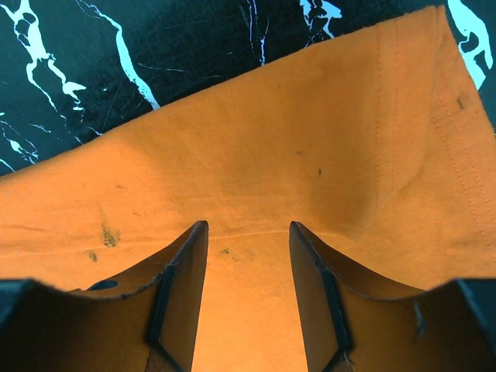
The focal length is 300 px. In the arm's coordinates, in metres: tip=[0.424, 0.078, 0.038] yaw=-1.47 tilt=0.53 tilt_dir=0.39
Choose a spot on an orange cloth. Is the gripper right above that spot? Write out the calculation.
Orange cloth: at (359, 137)
Spot straight below the gripper: (254, 208)
Offset right in the image ≈ 0.051 m
Offset up in the image ≈ 0.044 m
Image right, in the arm's axes = (cos(yaw), sin(yaw)) = (cos(-1.47), sin(-1.47)) = (0.101, -0.995)
Image up, in the arm's axes = (-sin(yaw), cos(yaw)) = (0.995, 0.101)
Move = offset right * image right + offset up * image up = 0.051 * (0.101, -0.995) + 0.044 * (0.995, 0.101) = (0.049, -0.046) m
Goal = tip + move = (0.424, 0.078) + (0.049, -0.046) = (0.473, 0.032) m
Distance to move = sqrt(0.049^2 + (-0.046)^2) = 0.067 m
Lined up (within 0.02 m)? 0.067 >= 0.02, so no
